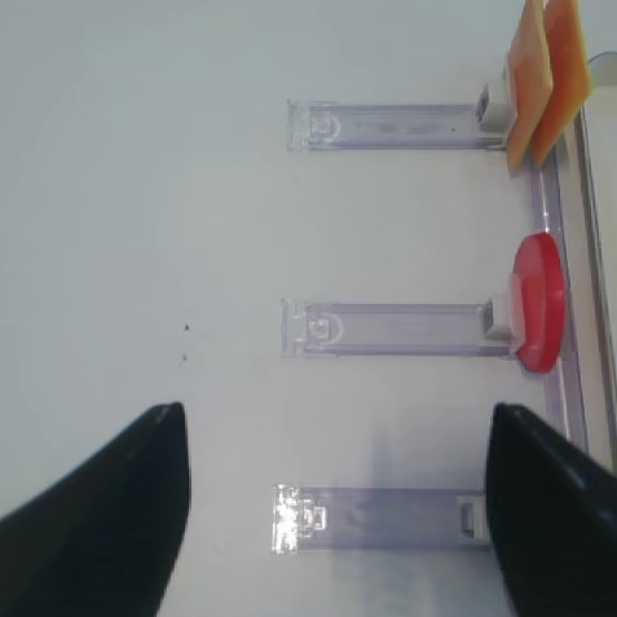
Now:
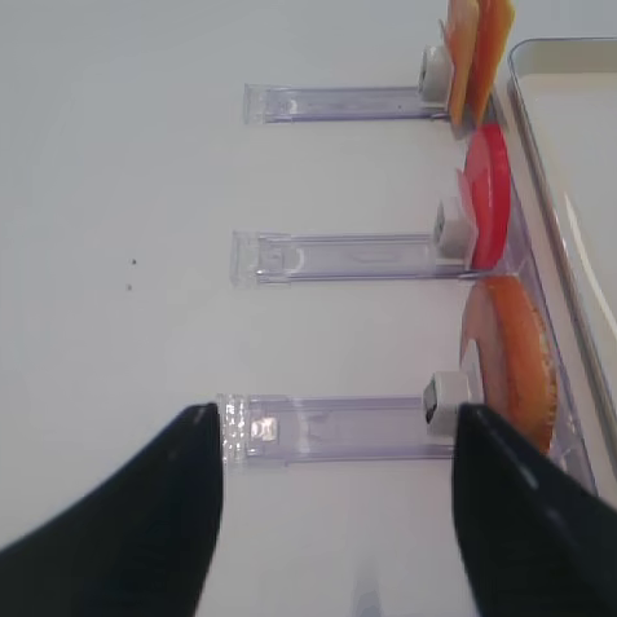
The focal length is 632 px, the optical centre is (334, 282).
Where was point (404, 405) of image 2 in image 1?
[443, 496]
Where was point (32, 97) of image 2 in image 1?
[64, 107]
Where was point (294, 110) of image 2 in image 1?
[339, 135]
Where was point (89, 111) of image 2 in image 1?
[125, 129]
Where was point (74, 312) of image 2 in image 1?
[135, 384]
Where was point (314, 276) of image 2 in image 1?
[361, 350]
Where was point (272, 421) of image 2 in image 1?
[322, 510]
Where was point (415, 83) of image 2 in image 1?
[472, 104]
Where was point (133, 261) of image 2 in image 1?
[186, 327]
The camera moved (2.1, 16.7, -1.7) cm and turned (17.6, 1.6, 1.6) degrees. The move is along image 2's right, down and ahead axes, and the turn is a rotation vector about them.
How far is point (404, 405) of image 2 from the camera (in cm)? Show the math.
In image 1: (443, 496)
Lens distortion: small
Corrected for the turn = (443, 496) rotated by (-17.6, -1.6, -1.6) degrees = (452, 741)
Disparity in y = 741 - 405 = 336 px
Pixels from centre = 741 - 282 = 459 px
Depth = (focal length * move down - pixels from centre * move ahead) / disparity = (632 * 16.7 - 459 * (-1.7)) / 336 = (10554.4 - (-780.3)) / 336 = 11334.7 / 336 = 33.7 cm
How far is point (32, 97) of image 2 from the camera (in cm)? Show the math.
In image 1: (64, 107)
Lens distortion: small
Corrected for the turn = (64, 107) rotated by (-17.6, -1.6, -1.6) degrees = (50, 312)
Disparity in y = 312 - 97 = 215 px
Pixels from centre = 312 - 282 = 30 px
Depth = (focal length * move down - pixels from centre * move ahead) / disparity = (632 * 16.7 - 30 * (-1.7)) / 215 = (10554.4 - (-51)) / 215 = 10605.4 / 215 = 49.3 cm
